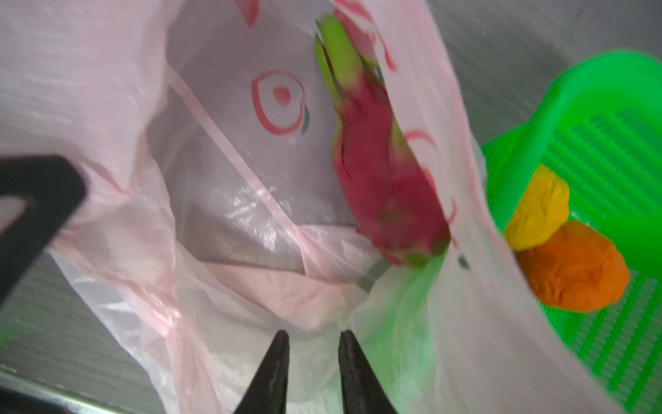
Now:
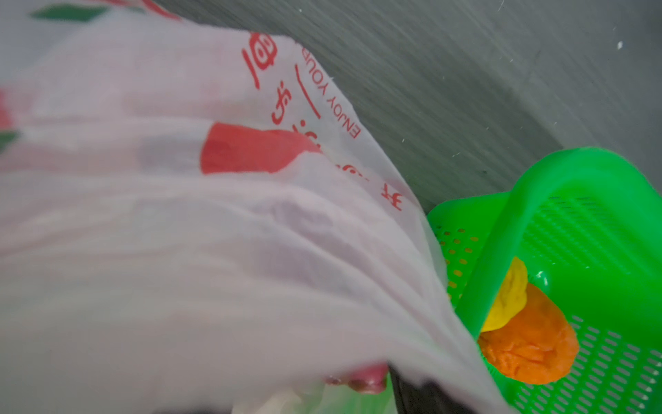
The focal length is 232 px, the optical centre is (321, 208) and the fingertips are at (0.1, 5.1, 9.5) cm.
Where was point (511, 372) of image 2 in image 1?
[555, 298]
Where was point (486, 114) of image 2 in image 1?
[527, 67]
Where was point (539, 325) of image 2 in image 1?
[584, 246]
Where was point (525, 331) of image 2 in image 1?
[570, 251]
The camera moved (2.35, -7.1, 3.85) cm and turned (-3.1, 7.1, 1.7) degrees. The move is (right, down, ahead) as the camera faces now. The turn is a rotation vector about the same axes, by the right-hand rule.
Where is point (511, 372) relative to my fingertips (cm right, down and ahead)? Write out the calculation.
In image 1: (555, 298)
Lens distortion: small
With the camera's turn undone = (555, 298) rotated by (3.1, -7.1, -1.7) degrees = (502, 270)
Shift in y = 270 − 372 = -102 px
Pixels from centre = 270 − 208 = 62 px
Depth = (focal length × move down − pixels from centre × move ahead) / shift = (232 × (-7.1) − 62 × 3.85) / (-102) = (-1647.2 − 238.7) / (-102) = -1885.9 / (-102) = 18.5 cm
Right of the camera ≈ 15.2 cm
Down from the camera ≈ 12.2 cm
Offset = (right, down, depth) − fingertips = (15.2, 12.2, 18.5) − (0.1, 5.1, 9.5) = (15.1, 7.1, 9.0) cm
Between the fingers? no
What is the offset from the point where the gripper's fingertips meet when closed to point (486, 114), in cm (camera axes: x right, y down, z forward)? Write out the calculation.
In image 1: (527, 67)
Lens distortion: small, but non-square pixels can throw off triangulation
Depth ≈ 20.6 cm
Right of the camera ≈ 14.7 cm
Down from the camera ≈ -7.8 cm
Offset = (right, down, depth) − fingertips = (14.7, -7.8, 20.6) − (0.1, 5.1, 9.5) = (14.6, -12.9, 11.1) cm
Between the fingers? no
